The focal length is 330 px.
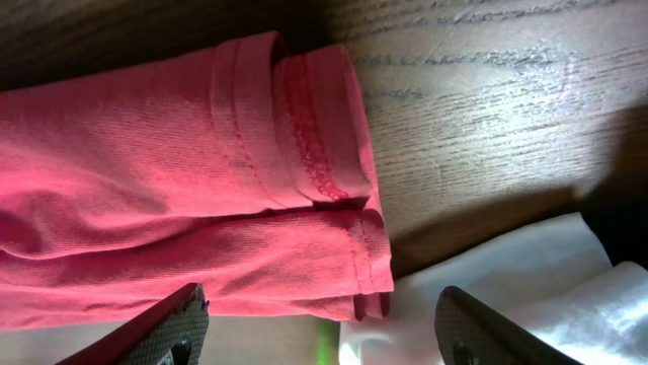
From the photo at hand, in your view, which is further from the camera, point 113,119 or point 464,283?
point 464,283

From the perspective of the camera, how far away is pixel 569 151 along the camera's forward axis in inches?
4.26

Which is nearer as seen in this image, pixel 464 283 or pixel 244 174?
pixel 244 174

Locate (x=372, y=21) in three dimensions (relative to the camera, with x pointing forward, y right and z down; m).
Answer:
(0.084, 0.013, -0.041)

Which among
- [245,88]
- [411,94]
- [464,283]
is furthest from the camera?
[464,283]

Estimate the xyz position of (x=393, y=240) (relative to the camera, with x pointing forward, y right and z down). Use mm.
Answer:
(148, 33, 27)

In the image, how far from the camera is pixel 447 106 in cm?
9.9

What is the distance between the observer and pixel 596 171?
113 millimetres

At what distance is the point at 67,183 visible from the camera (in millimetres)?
102

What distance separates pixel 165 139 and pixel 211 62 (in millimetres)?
23

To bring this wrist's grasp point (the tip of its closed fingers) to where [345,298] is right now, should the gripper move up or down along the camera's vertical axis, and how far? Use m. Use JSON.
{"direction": "down", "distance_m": 0.018}

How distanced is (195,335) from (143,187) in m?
0.04

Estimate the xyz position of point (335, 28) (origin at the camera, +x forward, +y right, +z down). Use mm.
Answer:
(86, 4, -40)

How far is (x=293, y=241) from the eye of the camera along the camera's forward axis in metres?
0.12

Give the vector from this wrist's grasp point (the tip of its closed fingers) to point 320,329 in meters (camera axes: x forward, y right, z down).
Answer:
(0.129, 0.000, 0.066)

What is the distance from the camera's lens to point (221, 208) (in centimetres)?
10.4

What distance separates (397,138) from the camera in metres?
0.11

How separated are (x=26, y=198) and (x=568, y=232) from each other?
7.68 inches

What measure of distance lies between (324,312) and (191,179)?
0.316 ft

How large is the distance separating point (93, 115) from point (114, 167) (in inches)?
0.60

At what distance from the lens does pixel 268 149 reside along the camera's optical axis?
0.08 metres

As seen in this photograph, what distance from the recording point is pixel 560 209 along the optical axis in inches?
5.04

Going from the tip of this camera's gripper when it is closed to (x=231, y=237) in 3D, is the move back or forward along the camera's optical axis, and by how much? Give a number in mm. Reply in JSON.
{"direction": "forward", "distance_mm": 21}

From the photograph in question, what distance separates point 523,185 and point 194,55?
0.12m

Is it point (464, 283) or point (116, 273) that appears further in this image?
point (464, 283)

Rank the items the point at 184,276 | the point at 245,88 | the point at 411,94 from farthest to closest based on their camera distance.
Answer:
the point at 184,276
the point at 411,94
the point at 245,88

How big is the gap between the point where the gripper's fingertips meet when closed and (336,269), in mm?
30
